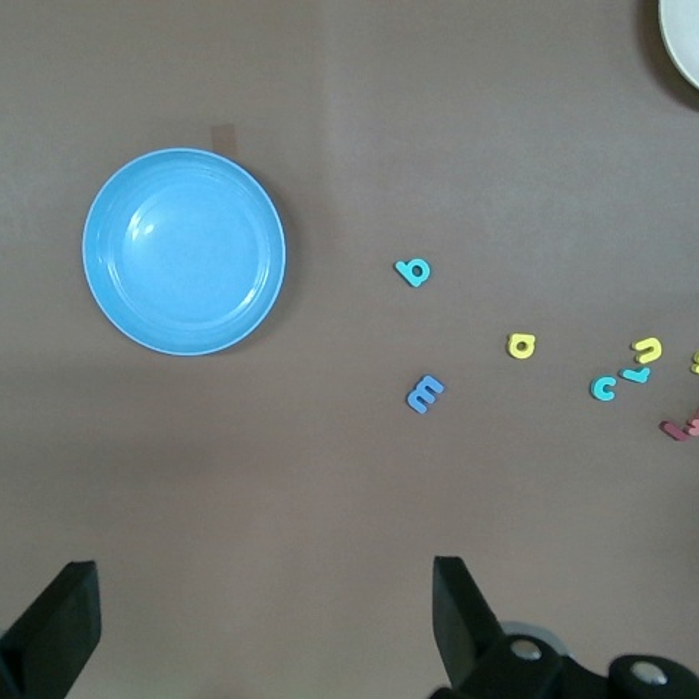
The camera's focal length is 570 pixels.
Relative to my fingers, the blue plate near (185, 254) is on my left.
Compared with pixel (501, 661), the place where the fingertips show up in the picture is higher.
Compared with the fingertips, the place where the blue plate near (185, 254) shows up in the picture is higher.
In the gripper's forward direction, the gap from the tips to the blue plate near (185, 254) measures 0.413 m.
